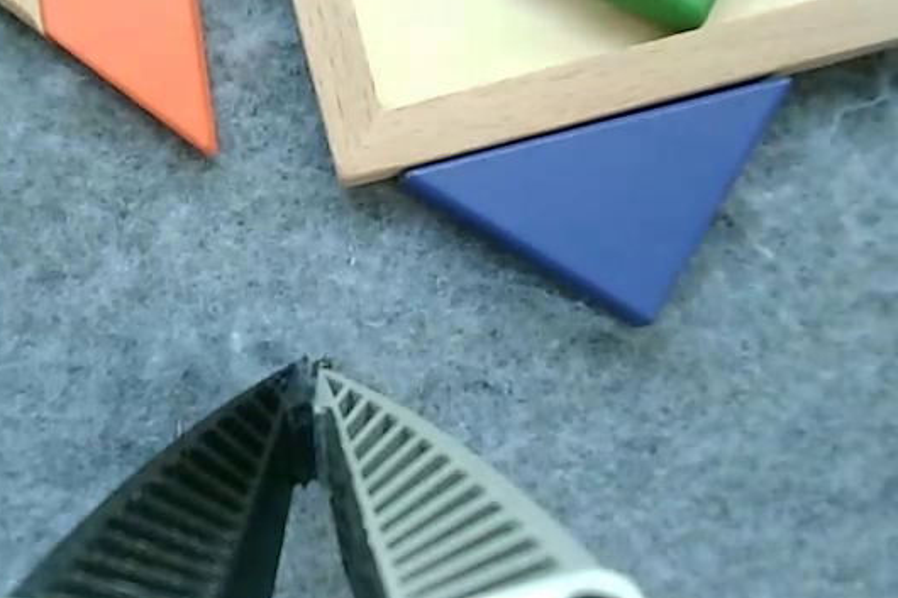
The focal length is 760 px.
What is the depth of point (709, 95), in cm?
12.5
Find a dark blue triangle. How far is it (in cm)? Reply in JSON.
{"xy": [610, 202], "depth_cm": 12.3}
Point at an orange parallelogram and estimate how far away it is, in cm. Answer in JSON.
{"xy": [121, 7], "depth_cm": 12.8}
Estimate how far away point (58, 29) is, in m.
0.128
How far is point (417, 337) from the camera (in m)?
0.132
